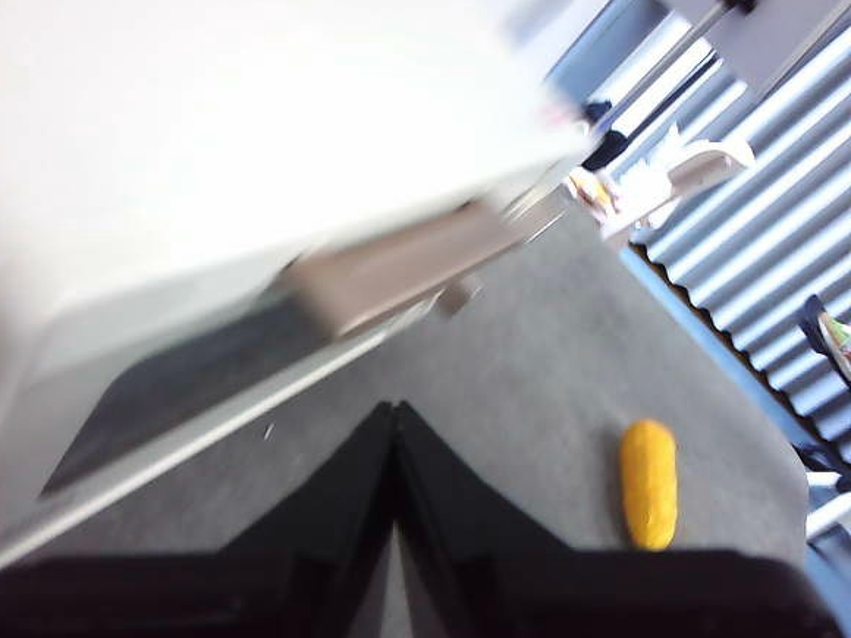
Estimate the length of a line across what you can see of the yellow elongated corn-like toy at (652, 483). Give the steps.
Actual span ≈ 4.2 cm
Endpoints: (622, 485), (675, 483)
Apparent span = sqrt((675 - 622)^2 + (485 - 483)^2) = 53 px
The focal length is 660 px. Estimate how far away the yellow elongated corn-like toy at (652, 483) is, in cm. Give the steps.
Distance from the camera = focal length * actual span / apparent span = 660 * 4.2 / 53 = 52.3 cm
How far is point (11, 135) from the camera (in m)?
0.149
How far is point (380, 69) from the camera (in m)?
0.292
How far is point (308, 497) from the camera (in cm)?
9.2
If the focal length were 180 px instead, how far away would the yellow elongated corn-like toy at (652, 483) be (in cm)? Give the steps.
Distance from the camera = focal length * actual span / apparent span = 180 * 4.2 / 53 = 14.3 cm
